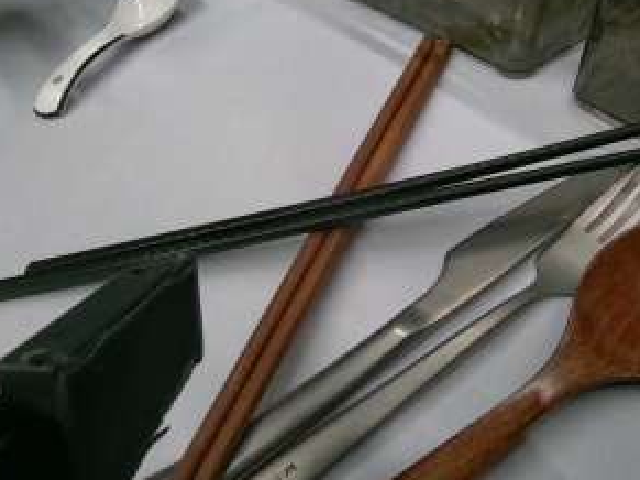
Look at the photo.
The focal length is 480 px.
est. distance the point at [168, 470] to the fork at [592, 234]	149mm.
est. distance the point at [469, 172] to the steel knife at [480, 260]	31mm.
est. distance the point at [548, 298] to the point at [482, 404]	41mm.
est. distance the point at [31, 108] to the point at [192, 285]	247mm.
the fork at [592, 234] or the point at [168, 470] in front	The point at [168, 470].
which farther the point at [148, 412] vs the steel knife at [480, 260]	The steel knife at [480, 260].
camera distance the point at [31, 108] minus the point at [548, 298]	134mm.
